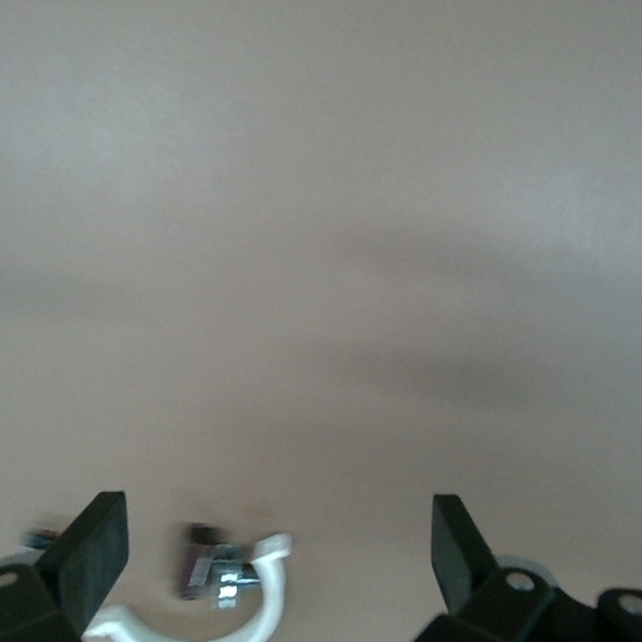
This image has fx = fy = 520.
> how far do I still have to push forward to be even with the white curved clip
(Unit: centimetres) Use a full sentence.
The axial distance from the jaws to the white curved clip is 29.6 cm.
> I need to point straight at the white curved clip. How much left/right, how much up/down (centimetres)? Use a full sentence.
To center the white curved clip on the tool axis, the gripper moves 17.4 cm left and 24.2 cm down.
